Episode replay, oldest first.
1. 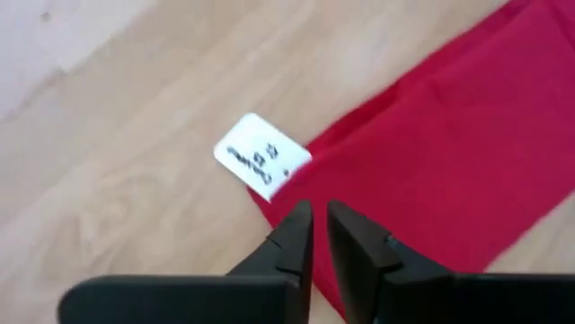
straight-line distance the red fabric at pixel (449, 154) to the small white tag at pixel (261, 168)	0.125 meters
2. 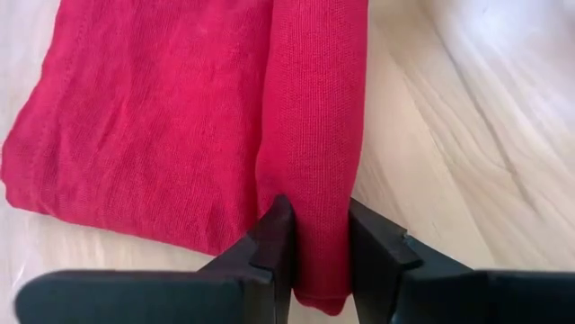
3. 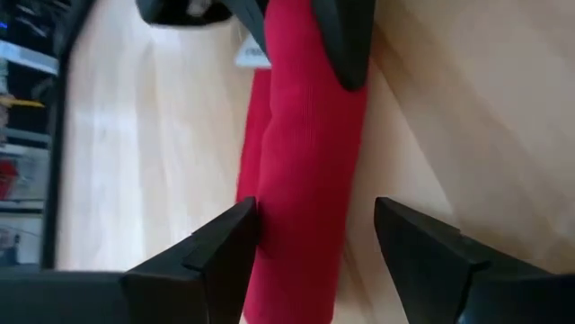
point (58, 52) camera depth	0.622 meters
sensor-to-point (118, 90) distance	0.373 meters
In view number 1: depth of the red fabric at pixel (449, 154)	0.193 meters
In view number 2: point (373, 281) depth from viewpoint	0.074 meters
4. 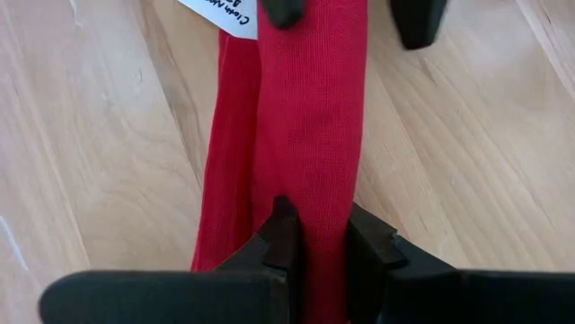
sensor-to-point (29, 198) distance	0.110 meters
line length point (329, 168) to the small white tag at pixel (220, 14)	0.098 meters
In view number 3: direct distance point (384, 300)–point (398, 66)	0.100 meters
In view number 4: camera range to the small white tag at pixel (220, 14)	0.136 meters
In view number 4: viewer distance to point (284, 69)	0.092 meters
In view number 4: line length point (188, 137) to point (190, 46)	0.043 meters
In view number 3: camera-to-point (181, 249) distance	0.067 meters
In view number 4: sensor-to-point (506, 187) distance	0.141 meters
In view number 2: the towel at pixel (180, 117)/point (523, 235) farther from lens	The towel at pixel (180, 117)
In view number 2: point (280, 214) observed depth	0.088 meters
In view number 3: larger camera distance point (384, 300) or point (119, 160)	Point (119, 160)
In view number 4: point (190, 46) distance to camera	0.133 meters
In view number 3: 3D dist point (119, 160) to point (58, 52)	0.484 meters
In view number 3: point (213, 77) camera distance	0.231 meters
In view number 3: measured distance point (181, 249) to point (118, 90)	0.381 meters
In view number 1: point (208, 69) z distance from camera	0.189 meters
